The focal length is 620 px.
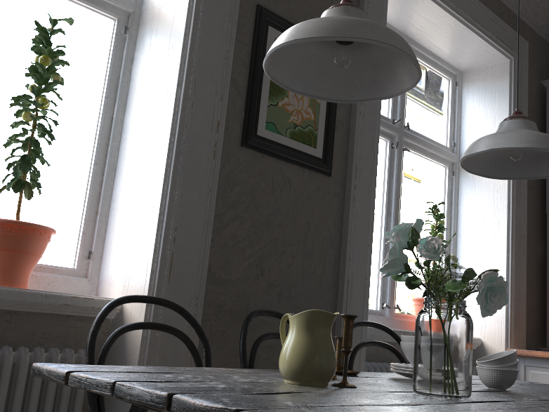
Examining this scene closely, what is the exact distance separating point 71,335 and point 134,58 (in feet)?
3.71

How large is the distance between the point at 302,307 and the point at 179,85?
1.04 m

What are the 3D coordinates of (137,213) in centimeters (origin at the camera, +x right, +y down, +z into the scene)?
(-50, 3, 230)

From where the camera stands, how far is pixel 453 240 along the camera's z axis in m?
4.13

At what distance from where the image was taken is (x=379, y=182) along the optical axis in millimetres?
9436

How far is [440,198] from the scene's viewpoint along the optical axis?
10.5m

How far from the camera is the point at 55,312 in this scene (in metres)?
2.12

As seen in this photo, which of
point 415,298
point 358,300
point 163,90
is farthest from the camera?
point 415,298

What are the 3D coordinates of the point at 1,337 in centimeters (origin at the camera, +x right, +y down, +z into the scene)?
(-86, 42, 202)

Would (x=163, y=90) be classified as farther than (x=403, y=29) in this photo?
No

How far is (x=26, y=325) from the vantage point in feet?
6.82

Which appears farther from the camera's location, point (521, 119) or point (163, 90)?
point (163, 90)

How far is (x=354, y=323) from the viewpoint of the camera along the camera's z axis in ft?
8.47

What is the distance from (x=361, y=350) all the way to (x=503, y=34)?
2.45 meters

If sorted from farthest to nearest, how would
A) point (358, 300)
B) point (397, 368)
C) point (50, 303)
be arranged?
point (358, 300) → point (50, 303) → point (397, 368)

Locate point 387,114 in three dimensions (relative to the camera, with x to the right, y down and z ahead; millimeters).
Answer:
(705, -571, 3848)

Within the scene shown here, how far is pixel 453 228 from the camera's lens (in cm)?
415

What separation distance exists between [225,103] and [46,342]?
3.45 ft

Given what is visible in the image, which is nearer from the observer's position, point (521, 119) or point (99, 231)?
point (521, 119)

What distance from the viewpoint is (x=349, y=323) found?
148 centimetres

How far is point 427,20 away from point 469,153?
199 centimetres

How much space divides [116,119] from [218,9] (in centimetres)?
60

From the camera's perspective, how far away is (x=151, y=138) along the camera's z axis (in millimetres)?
2341
